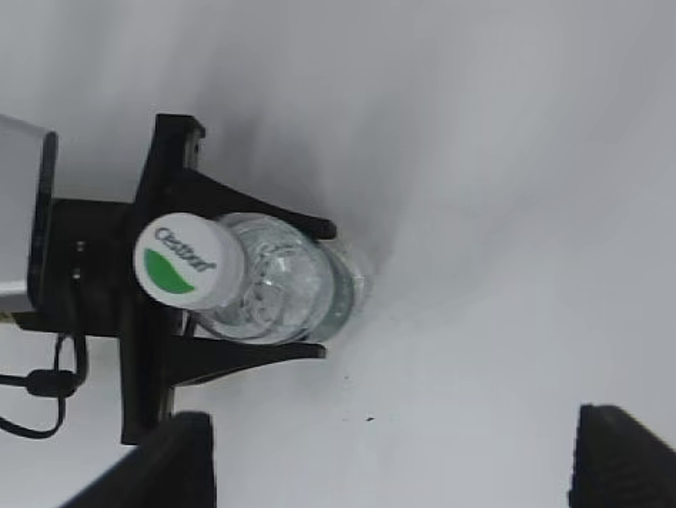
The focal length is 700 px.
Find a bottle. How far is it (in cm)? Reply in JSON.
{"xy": [214, 274], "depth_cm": 24.4}
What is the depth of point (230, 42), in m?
0.42
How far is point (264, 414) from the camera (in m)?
0.41
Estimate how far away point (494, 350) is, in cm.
39.3
